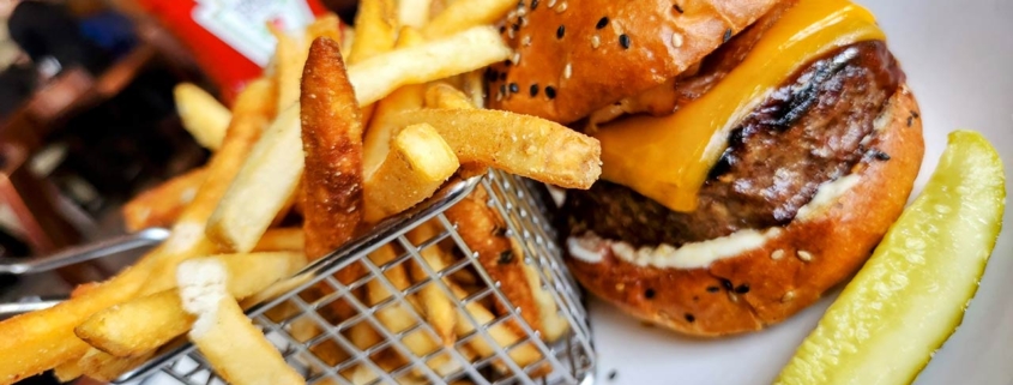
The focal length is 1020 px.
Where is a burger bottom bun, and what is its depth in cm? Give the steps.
Position in the image: (781, 257)
Endpoints: (639, 317), (920, 166)
Size in pixels = √((920 − 639)² + (317 − 166)²) = 319 px
Physical size ≈ 9.4 cm
Depth = focal length × physical size / size in pixels = 1020 × 9.4 / 319 = 30.1 cm
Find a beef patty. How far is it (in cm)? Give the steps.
Position in the image: (763, 157)
Endpoints: (571, 232), (902, 78)
Size in pixels = √((902 − 571)² + (232 − 78)²) = 365 px
Physical size ≈ 10.4 cm
Depth = focal length × physical size / size in pixels = 1020 × 10.4 / 365 = 29.1 cm
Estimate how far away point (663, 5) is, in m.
0.28
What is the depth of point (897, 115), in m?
0.30
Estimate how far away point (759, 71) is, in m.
0.28
